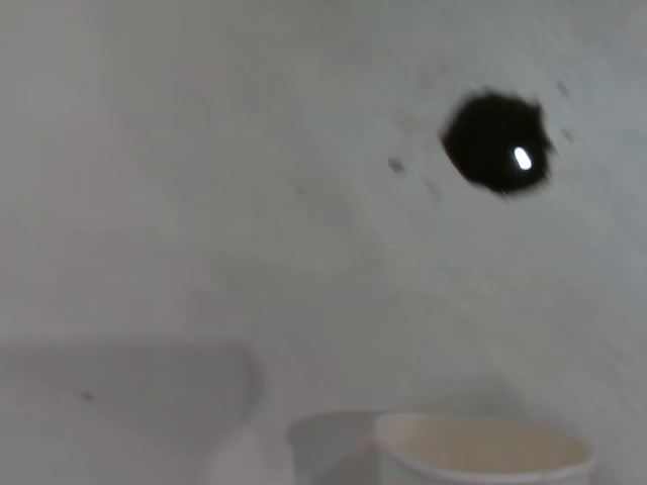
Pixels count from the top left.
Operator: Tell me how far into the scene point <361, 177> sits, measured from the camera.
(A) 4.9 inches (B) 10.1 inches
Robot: (B)
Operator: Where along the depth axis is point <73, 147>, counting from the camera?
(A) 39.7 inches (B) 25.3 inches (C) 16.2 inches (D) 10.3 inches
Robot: (D)
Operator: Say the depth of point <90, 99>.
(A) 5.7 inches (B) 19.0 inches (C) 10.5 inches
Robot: (C)
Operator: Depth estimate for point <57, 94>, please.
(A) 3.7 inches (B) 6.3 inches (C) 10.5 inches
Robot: (C)
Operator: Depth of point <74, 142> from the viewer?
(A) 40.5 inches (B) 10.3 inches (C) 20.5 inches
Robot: (B)
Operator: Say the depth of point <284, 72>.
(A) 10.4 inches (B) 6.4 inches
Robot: (A)
